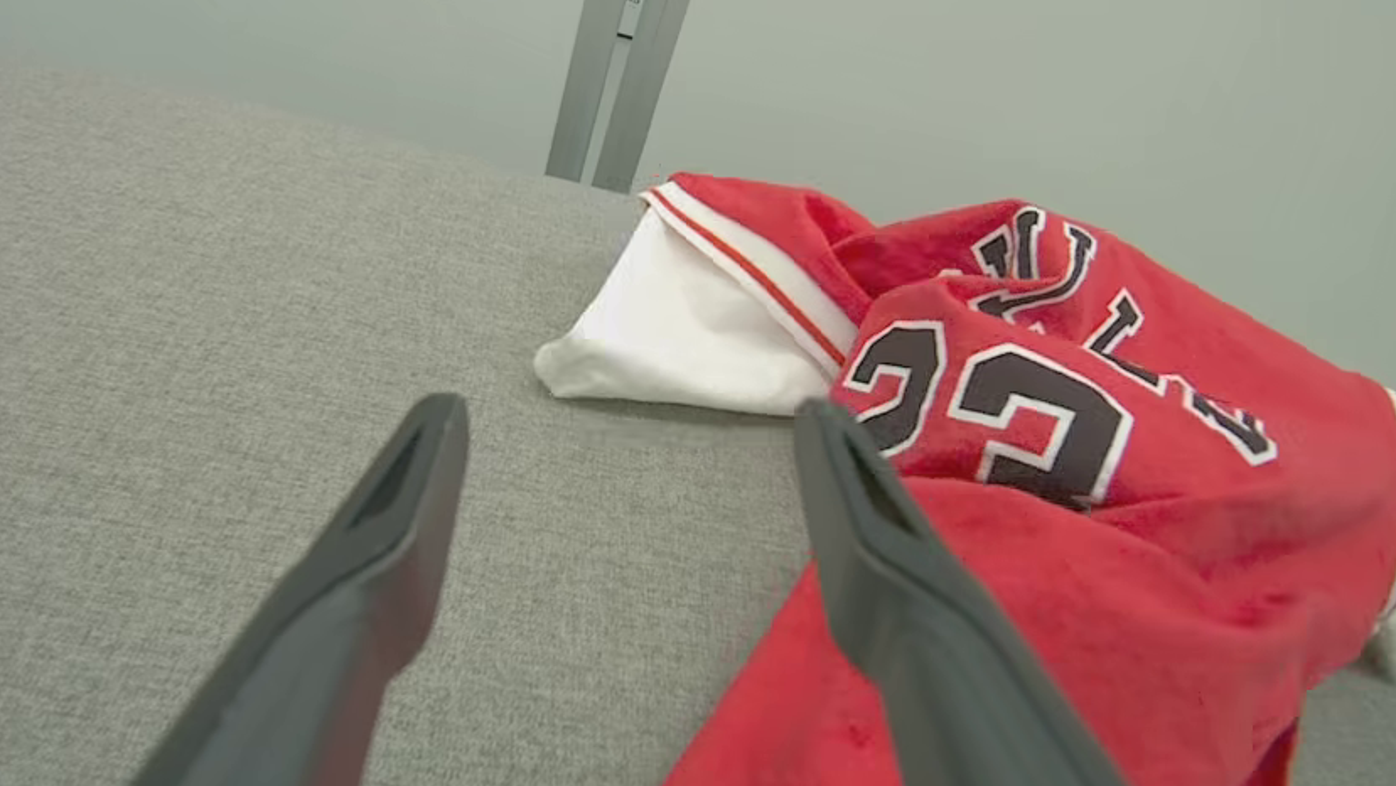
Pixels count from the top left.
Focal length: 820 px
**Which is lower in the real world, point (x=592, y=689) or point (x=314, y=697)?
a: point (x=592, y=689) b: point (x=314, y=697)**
a

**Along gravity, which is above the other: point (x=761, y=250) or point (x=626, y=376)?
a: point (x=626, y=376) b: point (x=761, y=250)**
b

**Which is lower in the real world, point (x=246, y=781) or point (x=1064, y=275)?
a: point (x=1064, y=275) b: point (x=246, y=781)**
a

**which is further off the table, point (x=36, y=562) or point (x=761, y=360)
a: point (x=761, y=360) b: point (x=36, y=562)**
a

